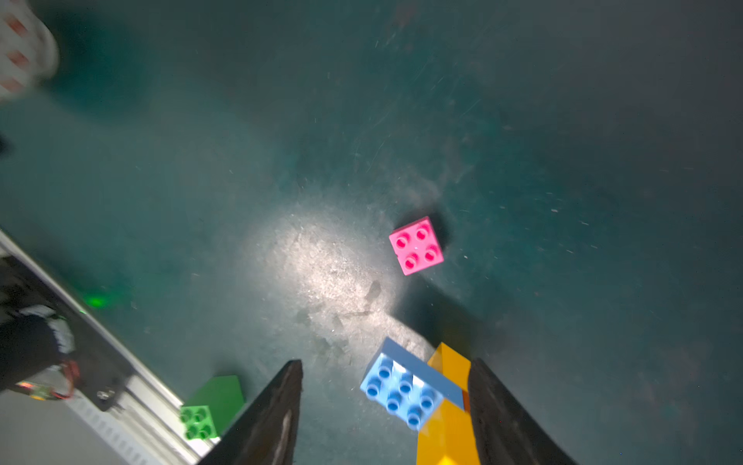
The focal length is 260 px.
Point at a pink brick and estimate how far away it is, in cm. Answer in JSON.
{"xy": [414, 241], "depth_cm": 19.7}
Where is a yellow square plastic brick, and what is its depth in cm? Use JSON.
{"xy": [447, 446], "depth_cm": 15.4}
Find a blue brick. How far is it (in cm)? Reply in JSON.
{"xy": [401, 383], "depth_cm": 17.0}
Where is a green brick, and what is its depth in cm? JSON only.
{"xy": [210, 410], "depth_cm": 24.4}
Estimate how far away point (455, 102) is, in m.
0.197
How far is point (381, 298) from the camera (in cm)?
23.1
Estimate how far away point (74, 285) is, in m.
0.306
